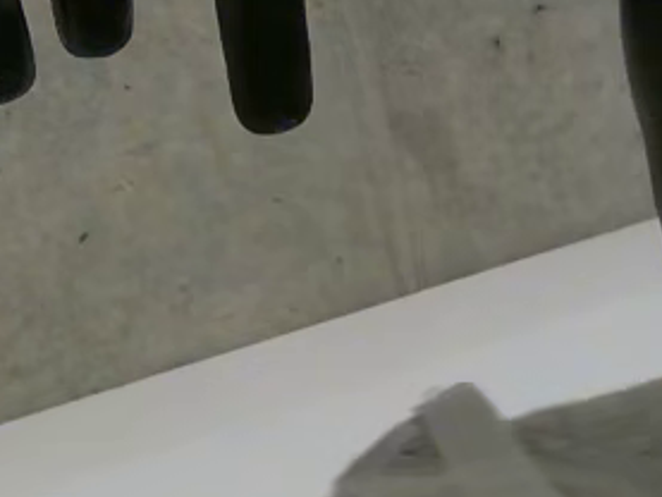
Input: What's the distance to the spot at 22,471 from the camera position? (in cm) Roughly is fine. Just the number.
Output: 49
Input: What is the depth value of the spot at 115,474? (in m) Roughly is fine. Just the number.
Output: 0.46
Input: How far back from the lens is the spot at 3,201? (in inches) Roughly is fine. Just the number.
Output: 23
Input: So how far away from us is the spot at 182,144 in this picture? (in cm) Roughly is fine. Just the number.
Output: 61
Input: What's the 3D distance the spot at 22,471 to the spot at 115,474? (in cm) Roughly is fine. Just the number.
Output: 7
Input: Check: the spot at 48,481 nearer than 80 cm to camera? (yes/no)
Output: Yes.
